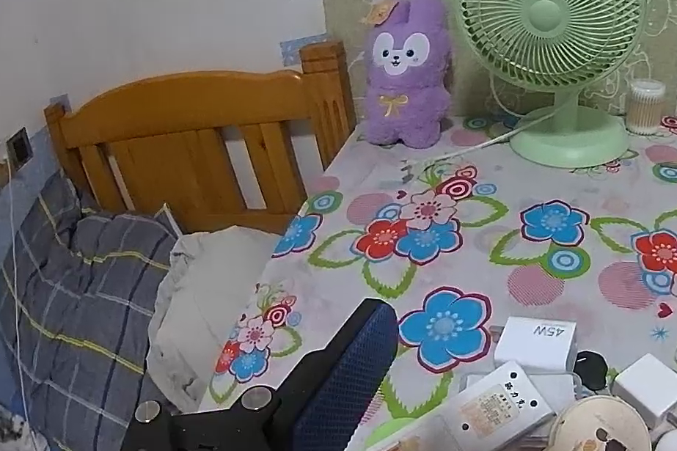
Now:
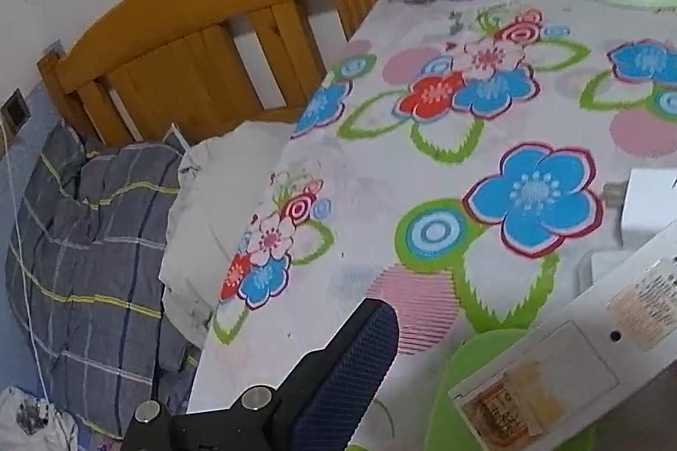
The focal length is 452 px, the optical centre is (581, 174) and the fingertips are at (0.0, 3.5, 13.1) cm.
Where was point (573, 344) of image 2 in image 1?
[439, 429]
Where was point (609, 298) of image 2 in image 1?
[462, 404]
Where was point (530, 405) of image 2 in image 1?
out of view
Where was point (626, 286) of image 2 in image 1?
[473, 398]
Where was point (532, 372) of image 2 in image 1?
[414, 442]
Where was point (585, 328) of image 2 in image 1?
[447, 421]
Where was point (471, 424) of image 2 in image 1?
out of view
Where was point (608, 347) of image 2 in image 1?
[459, 433]
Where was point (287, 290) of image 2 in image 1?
[267, 373]
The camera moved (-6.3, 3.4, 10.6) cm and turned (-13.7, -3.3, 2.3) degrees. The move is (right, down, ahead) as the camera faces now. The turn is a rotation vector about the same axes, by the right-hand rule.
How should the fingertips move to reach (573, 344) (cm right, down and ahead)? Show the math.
Match in image 1: (439, 429)
Lens distortion: too large to triangulate
Estimated depth ~ 16.0 cm
Right of the camera ~ -0.3 cm
Down from the camera ~ 6.4 cm
Offset = (right, down, depth) - fingertips = (-0.3, 6.4, 16.0) - (0.0, 3.5, 13.1) = (-0.3, 2.9, 2.9) cm
Is that point where the fingertips would close? no
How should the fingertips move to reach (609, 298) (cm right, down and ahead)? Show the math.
Match in image 1: (462, 404)
Lens distortion: too large to triangulate
Estimated depth ~ 16.7 cm
Right of the camera = (x - centre x) * depth / focal length = (609 - 581) * 16.7 / 452 = 1.0 cm
Down from the camera = (y - centre y) * depth / focal length = (298 - 174) * 16.7 / 452 = 4.6 cm
Offset = (right, down, depth) - fingertips = (1.0, 4.6, 16.7) - (0.0, 3.5, 13.1) = (1.0, 1.1, 3.6) cm
Is that point where the fingertips would close? no
